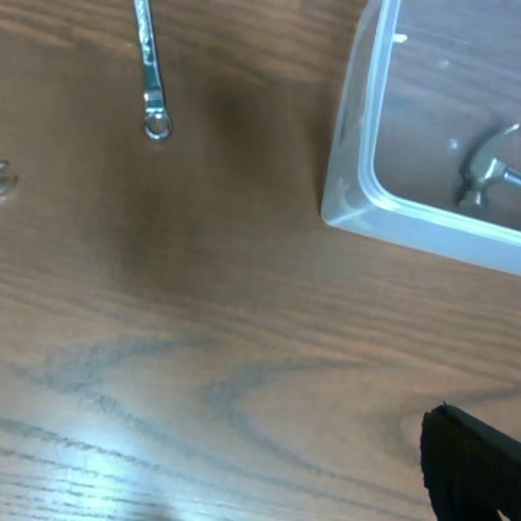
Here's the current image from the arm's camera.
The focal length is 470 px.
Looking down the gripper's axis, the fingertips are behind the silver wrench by 26.1 cm.
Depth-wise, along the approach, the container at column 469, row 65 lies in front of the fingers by 29.7 cm.
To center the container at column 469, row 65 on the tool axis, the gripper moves 20.1 cm right and 5.1 cm up.
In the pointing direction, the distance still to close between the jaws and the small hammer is 24.7 cm.
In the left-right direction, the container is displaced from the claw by 20.1 cm right.
